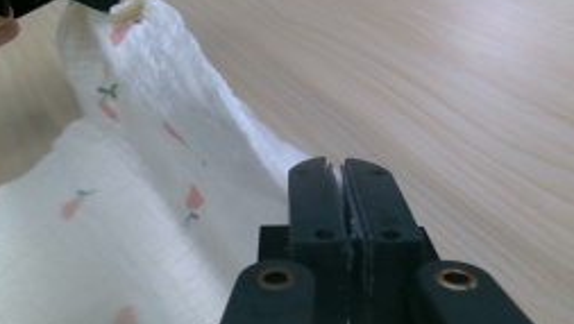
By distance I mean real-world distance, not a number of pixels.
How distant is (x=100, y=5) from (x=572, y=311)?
285 mm

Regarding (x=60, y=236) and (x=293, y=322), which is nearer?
(x=293, y=322)

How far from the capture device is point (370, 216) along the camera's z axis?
0.083 m

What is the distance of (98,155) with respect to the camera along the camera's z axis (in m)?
0.352

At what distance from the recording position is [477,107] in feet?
1.002

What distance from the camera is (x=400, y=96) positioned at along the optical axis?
32.8 centimetres

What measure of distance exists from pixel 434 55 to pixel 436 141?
84 millimetres

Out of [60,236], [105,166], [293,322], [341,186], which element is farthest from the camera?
[105,166]

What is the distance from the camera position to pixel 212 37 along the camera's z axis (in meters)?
0.428

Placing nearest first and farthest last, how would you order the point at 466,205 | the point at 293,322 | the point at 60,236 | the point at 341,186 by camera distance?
the point at 293,322, the point at 341,186, the point at 466,205, the point at 60,236

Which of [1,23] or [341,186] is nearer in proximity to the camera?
[341,186]

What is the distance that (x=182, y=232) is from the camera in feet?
0.937

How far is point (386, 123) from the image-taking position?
1.028 feet

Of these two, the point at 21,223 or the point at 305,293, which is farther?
the point at 21,223

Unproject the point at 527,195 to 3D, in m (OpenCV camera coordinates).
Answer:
(0.126, 0.018, 0.256)

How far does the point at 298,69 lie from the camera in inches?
14.56

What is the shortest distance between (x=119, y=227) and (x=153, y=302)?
6.3 cm

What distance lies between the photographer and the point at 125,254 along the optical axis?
0.287 m

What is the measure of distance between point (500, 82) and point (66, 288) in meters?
0.292

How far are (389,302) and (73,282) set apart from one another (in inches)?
9.98

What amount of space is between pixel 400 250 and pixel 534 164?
0.227m

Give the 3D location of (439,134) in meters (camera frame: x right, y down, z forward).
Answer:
(0.092, -0.016, 0.297)

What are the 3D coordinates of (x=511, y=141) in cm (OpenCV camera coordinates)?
(13.0, -1.2, 28.2)
